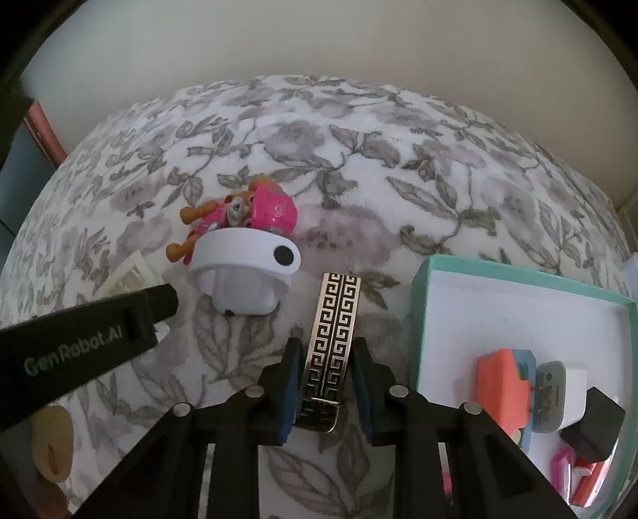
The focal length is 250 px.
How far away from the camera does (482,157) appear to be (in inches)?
7.48

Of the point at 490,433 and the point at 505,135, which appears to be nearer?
the point at 490,433

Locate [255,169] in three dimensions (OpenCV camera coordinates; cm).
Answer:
(-5.6, -9.2, 18.2)

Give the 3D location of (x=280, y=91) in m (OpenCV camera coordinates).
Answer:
(-0.059, -0.256, 0.255)

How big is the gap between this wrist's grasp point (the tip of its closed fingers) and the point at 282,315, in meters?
0.03

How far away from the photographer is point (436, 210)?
0.16m

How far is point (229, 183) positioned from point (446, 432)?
21.0cm

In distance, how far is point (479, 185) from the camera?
0.17m

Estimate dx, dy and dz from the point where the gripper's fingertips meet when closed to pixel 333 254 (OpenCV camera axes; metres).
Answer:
(0.005, -0.052, 0.018)

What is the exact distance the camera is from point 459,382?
0.364 ft

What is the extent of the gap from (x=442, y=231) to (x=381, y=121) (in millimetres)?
145

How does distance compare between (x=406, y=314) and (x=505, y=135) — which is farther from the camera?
(x=505, y=135)

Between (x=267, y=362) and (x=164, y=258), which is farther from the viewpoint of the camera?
(x=164, y=258)

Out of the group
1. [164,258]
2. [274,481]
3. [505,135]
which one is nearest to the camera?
[274,481]

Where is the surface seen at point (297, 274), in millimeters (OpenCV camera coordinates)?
(-15, -4, 143)

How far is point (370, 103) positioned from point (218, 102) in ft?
0.70

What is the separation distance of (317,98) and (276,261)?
25.3 cm

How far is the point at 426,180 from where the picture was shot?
17.1 cm

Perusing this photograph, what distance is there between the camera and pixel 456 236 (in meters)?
0.15

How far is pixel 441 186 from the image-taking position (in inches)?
6.63

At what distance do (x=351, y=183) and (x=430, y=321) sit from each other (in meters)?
0.11

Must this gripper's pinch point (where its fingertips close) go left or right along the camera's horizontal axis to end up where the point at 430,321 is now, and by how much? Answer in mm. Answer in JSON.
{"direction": "right", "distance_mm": 59}

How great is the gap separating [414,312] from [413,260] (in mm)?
36

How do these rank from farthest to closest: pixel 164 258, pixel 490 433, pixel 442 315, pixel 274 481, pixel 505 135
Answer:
pixel 505 135, pixel 164 258, pixel 442 315, pixel 274 481, pixel 490 433

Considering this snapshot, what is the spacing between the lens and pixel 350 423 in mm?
109

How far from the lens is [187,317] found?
13.3 centimetres

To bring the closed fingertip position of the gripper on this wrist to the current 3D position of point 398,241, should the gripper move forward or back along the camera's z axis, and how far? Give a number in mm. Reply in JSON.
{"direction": "forward", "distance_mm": 20}
